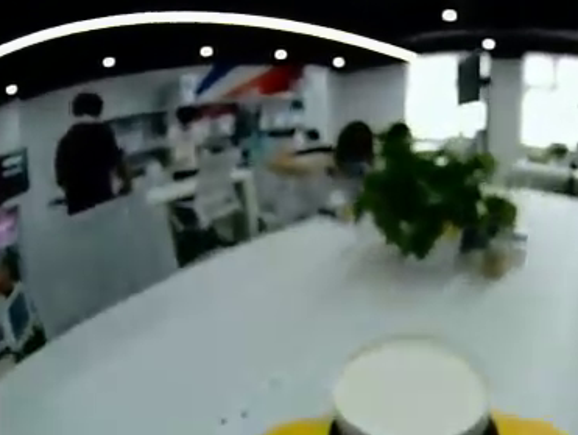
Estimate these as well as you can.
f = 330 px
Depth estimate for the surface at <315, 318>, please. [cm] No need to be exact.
61

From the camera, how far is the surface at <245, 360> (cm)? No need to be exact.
52

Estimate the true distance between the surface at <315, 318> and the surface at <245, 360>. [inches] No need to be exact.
6

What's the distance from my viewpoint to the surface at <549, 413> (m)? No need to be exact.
0.27

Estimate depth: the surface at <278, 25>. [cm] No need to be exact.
377

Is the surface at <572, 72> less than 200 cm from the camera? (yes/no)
No.

